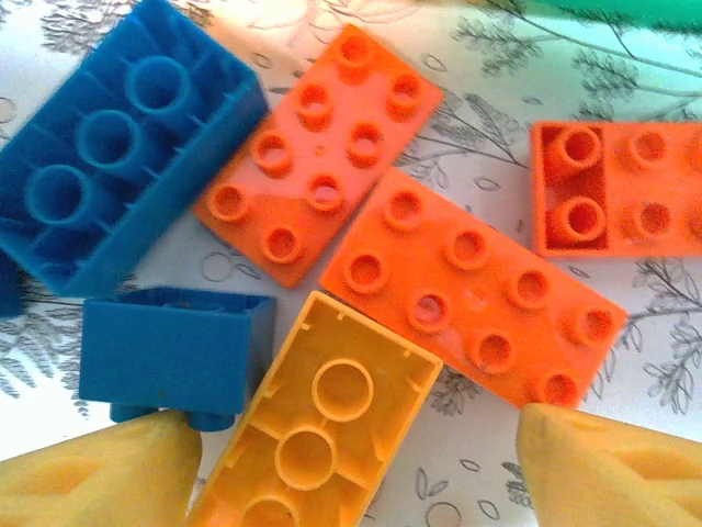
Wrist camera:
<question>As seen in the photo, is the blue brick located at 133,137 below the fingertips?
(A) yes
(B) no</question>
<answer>(B) no</answer>
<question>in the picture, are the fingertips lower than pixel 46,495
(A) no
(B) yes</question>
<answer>(A) no</answer>
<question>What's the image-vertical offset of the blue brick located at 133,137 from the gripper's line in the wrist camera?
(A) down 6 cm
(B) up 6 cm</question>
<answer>(B) up 6 cm</answer>
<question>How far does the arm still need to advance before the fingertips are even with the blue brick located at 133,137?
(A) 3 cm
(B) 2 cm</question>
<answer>(A) 3 cm</answer>
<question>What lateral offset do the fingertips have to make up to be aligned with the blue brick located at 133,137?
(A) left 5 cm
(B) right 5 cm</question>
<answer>(A) left 5 cm</answer>
